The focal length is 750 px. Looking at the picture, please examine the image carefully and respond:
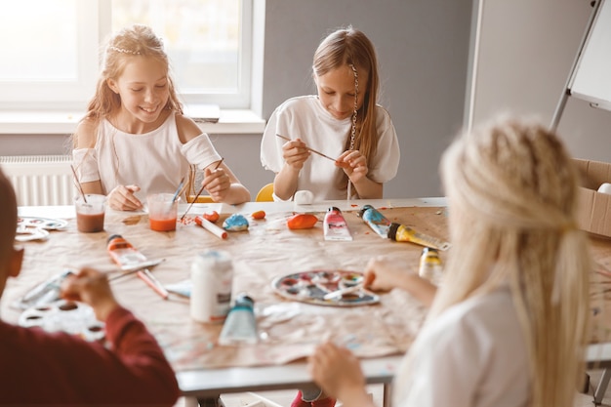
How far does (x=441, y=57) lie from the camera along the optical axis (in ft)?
11.5

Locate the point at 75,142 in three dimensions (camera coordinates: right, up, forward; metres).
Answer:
(-0.69, 0.18, 2.25)

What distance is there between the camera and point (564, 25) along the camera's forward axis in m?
3.24

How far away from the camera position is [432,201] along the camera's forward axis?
2.23 meters

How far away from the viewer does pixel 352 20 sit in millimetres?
3361

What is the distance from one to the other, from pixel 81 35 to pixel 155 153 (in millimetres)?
1328

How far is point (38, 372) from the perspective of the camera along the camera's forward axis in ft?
3.19

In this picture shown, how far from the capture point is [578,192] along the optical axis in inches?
40.8

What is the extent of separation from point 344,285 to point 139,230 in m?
0.58

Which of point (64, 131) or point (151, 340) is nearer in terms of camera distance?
point (151, 340)

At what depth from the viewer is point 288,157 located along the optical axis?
2.20 metres

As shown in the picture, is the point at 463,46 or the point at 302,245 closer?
the point at 302,245

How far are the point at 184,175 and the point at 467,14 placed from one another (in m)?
1.76

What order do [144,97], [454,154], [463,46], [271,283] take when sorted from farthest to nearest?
[463,46] > [144,97] > [271,283] > [454,154]

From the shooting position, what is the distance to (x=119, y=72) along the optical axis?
7.22 ft

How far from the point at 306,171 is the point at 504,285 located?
1465mm

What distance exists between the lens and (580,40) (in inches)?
128

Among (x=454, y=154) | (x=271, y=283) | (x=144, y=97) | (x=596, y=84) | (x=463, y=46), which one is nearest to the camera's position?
(x=454, y=154)

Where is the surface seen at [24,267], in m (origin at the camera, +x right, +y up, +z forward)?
(-0.58, -0.13, 1.56)

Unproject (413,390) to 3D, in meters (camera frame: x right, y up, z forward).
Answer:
(0.15, -0.26, 1.05)

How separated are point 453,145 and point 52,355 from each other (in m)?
0.63

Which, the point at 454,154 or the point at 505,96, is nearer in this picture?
the point at 454,154

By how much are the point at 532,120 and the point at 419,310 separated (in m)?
0.48
